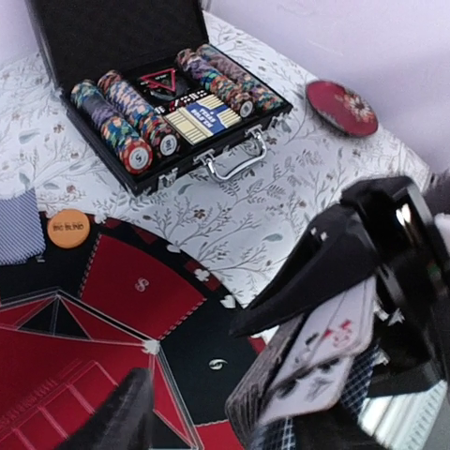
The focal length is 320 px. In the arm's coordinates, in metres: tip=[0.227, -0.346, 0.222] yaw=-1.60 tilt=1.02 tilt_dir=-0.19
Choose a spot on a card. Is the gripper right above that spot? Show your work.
Card: pixel (312, 393)
Going straight down, the gripper lands at: (165, 390)
Error right in the image ~ 0.019 m
Error up in the image ~ -0.005 m
Image right, in the arm's axes = (cos(yaw), sin(yaw)) = (cos(-1.60), sin(-1.60)) = (-0.029, -1.000)
Image up, in the arm's axes = (-sin(yaw), cos(yaw)) = (1.000, -0.029)
Move = error right * image right + error up * image up = 0.019 * (-0.029, -1.000) + (-0.005) * (1.000, -0.029) = (-0.006, -0.019) m
New position = tip + move = (0.227, -0.346) + (-0.006, -0.019) = (0.221, -0.365) m
Length of the move = sqrt((-0.006)**2 + (-0.019)**2) = 0.01992 m
Lined up (within 0.02 m)? 0.01992 < 0.02, so yes
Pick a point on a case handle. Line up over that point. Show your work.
Case handle: pixel (208, 159)
Going straight down, the gripper lands at: (165, 390)
Error right in the image ~ 0.030 m
Error up in the image ~ 0.266 m
Image right, in the arm's axes = (cos(yaw), sin(yaw)) = (cos(-1.60), sin(-1.60)) = (-0.029, -1.000)
Image up, in the arm's axes = (-sin(yaw), cos(yaw)) = (1.000, -0.029)
Move = error right * image right + error up * image up = 0.030 * (-0.029, -1.000) + 0.266 * (1.000, -0.029) = (0.265, -0.038) m
New position = tip + move = (0.227, -0.346) + (0.265, -0.038) = (0.492, -0.384) m
Length of the move = sqrt(0.265**2 + (-0.038)**2) = 0.268 m
Lined up before moving (within 0.02 m)? 0.268 >= 0.02, so no
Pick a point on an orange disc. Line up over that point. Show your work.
Orange disc: pixel (68, 227)
Going straight down, the gripper lands at: (165, 390)
Error right in the image ~ -0.121 m
Error up in the image ~ 0.160 m
Image right, in the arm's axes = (cos(yaw), sin(yaw)) = (cos(-1.60), sin(-1.60)) = (-0.029, -1.000)
Image up, in the arm's axes = (-sin(yaw), cos(yaw)) = (1.000, -0.029)
Move = error right * image right + error up * image up = -0.121 * (-0.029, -1.000) + 0.160 * (1.000, -0.029) = (0.164, 0.116) m
New position = tip + move = (0.227, -0.346) + (0.164, 0.116) = (0.391, -0.230) m
Length of the move = sqrt(0.164**2 + 0.116**2) = 0.201 m
Lined up before moving (within 0.02 m)? 0.201 >= 0.02, so no
